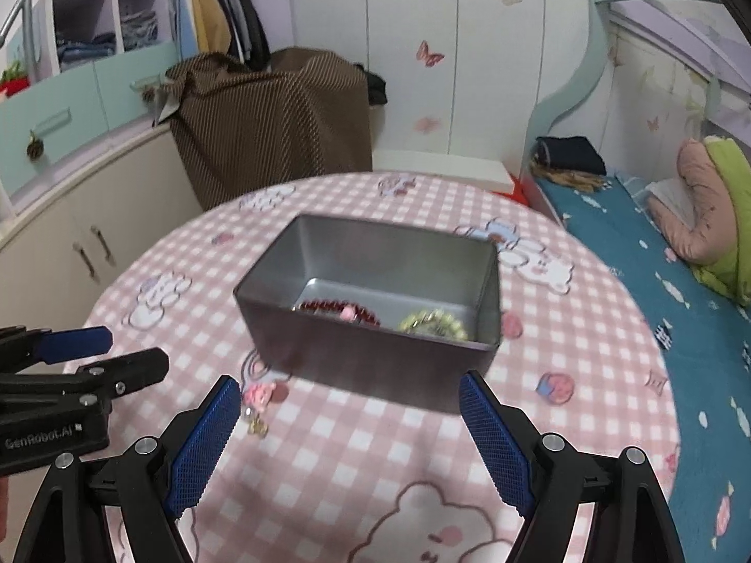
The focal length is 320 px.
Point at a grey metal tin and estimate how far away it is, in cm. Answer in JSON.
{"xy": [366, 351], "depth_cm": 16.4}
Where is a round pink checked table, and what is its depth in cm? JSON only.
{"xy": [351, 471], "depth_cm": 16.3}
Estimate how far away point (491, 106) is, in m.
1.20
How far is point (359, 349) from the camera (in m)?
0.17
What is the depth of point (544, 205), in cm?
105.4
